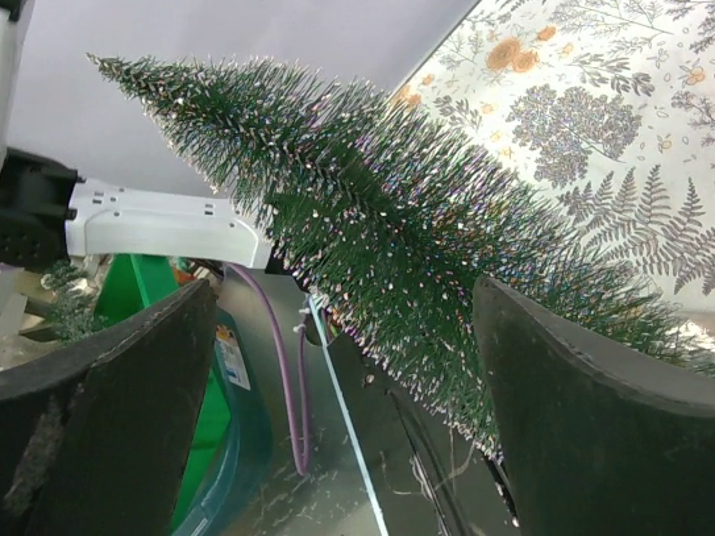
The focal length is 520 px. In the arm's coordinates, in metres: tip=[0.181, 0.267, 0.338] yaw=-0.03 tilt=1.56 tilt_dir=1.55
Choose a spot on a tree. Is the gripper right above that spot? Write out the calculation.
Tree: pixel (387, 212)
Where the gripper would land: (693, 480)
Error right in the picture ≈ -0.002 m
Error up in the picture ≈ 0.050 m
Picture right, in the arm's axes = (cos(yaw), sin(yaw)) = (cos(-0.03), sin(-0.03)) = (1.000, -0.030)
Picture up, in the arm's axes = (-sin(yaw), cos(yaw)) = (0.030, 1.000)
Move = error right × picture right + error up × picture up = -0.002 × (1.000, -0.030) + 0.050 × (0.030, 1.000) = (-0.001, 0.050) m
Target = tip + move = (0.181, 0.267) + (-0.001, 0.050) = (0.180, 0.317) m
Distance to move = √((-0.001)² + 0.050²) = 0.050 m
Lined up (within 0.02 m)? 0.050 ≥ 0.02, so no
